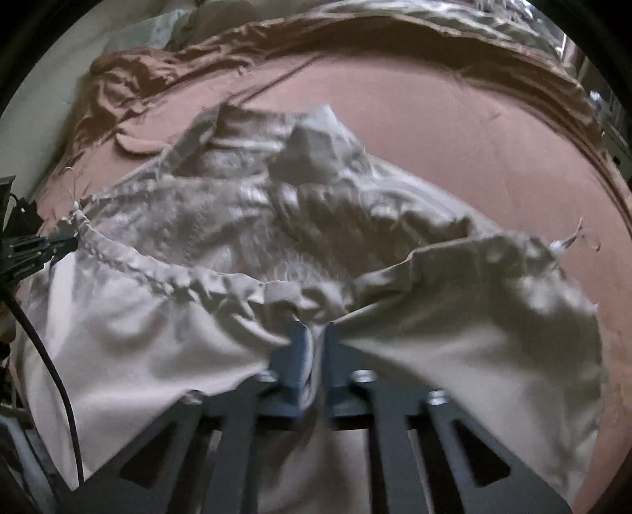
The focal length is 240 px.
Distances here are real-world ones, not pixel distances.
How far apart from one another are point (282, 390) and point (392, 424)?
0.038m

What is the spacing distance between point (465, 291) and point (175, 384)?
0.171 m

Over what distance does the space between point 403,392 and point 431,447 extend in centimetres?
2.2

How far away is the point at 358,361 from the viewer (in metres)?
0.089

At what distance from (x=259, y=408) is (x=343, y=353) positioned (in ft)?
0.136

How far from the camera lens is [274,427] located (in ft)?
0.216

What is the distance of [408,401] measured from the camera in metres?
0.062

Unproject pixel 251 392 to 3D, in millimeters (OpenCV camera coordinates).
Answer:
(-19, 40, 69)

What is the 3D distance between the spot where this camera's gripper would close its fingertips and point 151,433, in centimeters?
9.6

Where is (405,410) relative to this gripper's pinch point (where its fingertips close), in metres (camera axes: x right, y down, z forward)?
(0.026, 0.006, -0.070)

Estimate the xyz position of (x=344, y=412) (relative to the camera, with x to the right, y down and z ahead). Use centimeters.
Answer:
(1.0, 4.5, 6.6)

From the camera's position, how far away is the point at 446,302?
0.381ft

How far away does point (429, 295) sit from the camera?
0.390 ft

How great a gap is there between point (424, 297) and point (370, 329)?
3.3cm

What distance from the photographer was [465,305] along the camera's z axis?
0.377 ft

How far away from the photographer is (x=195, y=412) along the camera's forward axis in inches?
2.32

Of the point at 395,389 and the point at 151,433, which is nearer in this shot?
the point at 151,433

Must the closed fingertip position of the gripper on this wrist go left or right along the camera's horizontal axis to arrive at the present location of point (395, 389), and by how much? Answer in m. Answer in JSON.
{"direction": "right", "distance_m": 0.026}

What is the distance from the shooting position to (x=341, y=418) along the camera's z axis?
2.55 inches

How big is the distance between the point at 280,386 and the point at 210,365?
0.061 metres

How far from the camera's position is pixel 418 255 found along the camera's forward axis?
0.371 feet

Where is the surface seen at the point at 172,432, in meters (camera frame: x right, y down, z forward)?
(-0.042, 0.049, 0.051)
